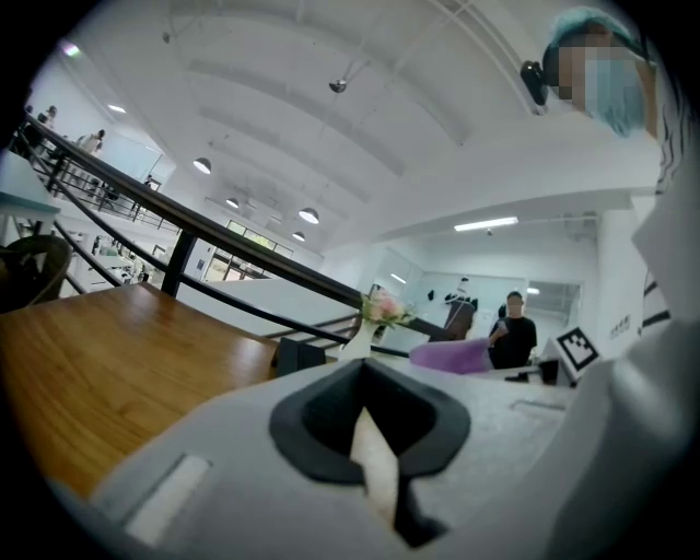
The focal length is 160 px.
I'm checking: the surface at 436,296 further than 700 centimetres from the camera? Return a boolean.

False

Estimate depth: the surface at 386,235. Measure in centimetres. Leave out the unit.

301.0

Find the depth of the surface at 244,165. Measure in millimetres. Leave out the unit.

3874

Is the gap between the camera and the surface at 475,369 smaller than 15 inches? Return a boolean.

True

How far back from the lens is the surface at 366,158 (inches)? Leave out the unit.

124.2

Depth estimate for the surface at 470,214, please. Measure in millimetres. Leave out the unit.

1523

